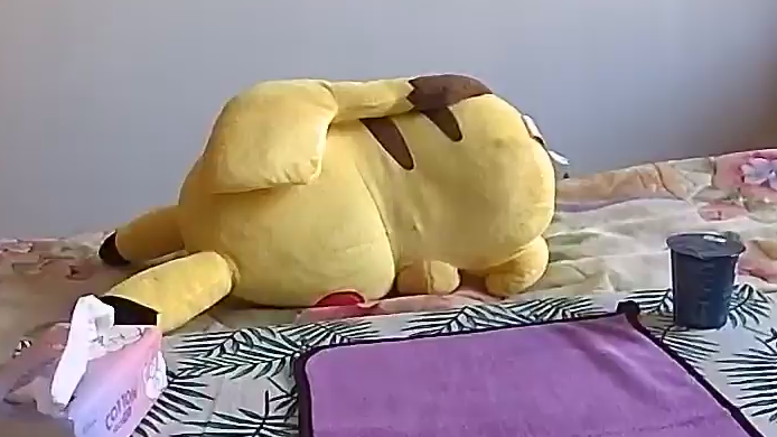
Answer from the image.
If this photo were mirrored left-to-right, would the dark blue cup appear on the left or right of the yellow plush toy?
left
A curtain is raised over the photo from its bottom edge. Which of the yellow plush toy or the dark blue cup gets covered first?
the dark blue cup
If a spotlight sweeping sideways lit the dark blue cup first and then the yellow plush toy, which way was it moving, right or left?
left
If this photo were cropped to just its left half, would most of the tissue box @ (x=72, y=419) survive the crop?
yes
